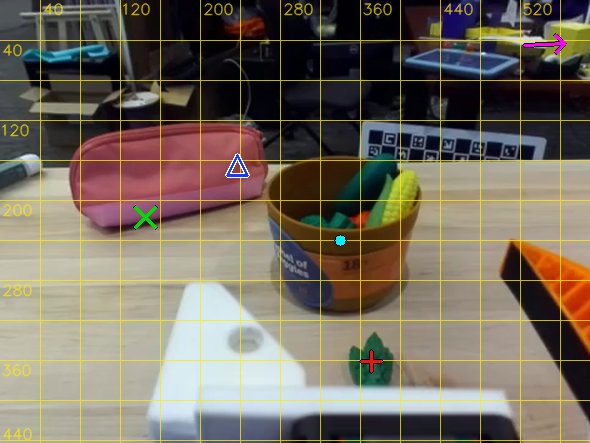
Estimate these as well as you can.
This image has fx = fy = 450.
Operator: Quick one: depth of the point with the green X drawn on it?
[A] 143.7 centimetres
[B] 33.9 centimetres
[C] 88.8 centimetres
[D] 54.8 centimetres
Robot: [D]
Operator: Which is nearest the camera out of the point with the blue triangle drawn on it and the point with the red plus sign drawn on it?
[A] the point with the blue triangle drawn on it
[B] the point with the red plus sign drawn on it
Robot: [B]
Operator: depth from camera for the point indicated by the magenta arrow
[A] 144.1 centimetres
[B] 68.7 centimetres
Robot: [A]
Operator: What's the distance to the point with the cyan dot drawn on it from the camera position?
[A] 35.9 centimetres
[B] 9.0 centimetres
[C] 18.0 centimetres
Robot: [A]
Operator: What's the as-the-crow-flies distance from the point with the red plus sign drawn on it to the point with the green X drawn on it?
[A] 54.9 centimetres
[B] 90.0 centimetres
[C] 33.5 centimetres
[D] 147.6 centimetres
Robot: [C]
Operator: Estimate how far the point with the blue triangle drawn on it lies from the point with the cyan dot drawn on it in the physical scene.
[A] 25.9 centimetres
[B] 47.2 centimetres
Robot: [A]
